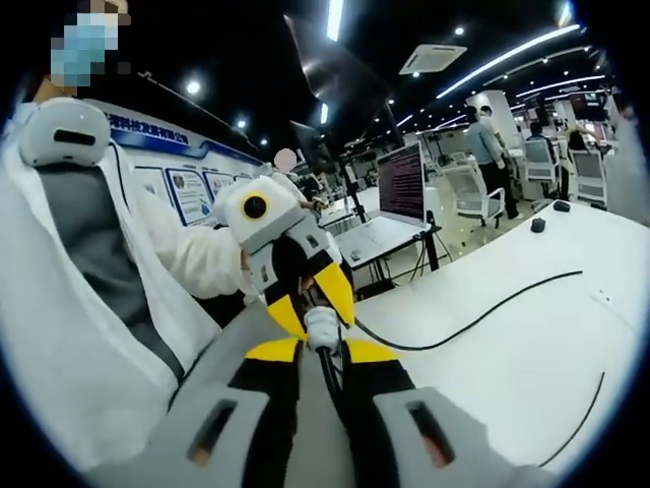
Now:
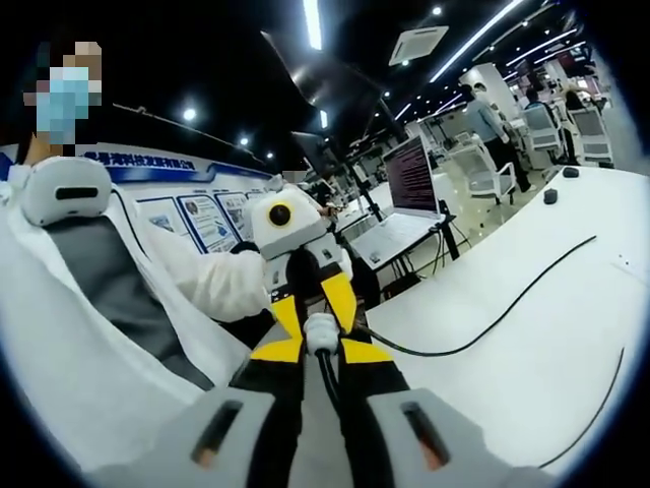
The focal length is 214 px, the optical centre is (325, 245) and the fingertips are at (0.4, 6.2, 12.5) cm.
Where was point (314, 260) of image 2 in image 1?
[300, 249]
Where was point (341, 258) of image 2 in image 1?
[329, 245]
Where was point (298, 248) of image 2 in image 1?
[279, 237]
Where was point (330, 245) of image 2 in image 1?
[315, 231]
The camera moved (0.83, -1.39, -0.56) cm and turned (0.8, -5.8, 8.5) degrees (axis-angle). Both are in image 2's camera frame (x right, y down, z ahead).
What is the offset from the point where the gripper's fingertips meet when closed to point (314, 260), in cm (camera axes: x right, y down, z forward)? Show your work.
In image 1: (300, 249)
Lens distortion: small
With the camera's turn undone = (300, 249) rotated by (-0.8, 5.8, -8.5) degrees = (323, 254)
Disparity in x = 323 - 314 = 9 px, too small to triangulate
Depth ≈ 20.6 cm
Right of the camera = (x - centre x) * depth / focal length = (314 - 325) * 20.6 / 214 = -1.1 cm
Down from the camera = (y - centre y) * depth / focal length = (260 - 245) * 20.6 / 214 = 1.4 cm
Offset = (right, down, depth) - fingertips = (-1.1, 1.4, 20.6) - (0.4, 6.2, 12.5) = (-1.5, -4.8, 8.1) cm
Between the fingers? no
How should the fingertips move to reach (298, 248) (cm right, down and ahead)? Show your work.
In image 1: (279, 237)
Lens distortion: small
With the camera's turn undone = (279, 237) rotated by (-0.8, 5.8, -8.5) degrees = (301, 245)
Disparity in x = 301 - 298 = 3 px, too small to triangulate
Depth ≈ 24.1 cm
Right of the camera = (x - centre x) * depth / focal length = (298 - 325) * 24.1 / 214 = -3.0 cm
Down from the camera = (y - centre y) * depth / focal length = (248 - 245) * 24.1 / 214 = 0.3 cm
Offset = (right, down, depth) - fingertips = (-3.0, 0.3, 24.1) - (0.4, 6.2, 12.5) = (-3.4, -5.9, 11.6) cm
Between the fingers? no
